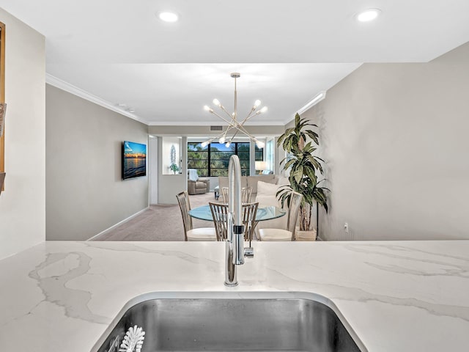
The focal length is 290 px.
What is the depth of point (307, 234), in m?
4.348
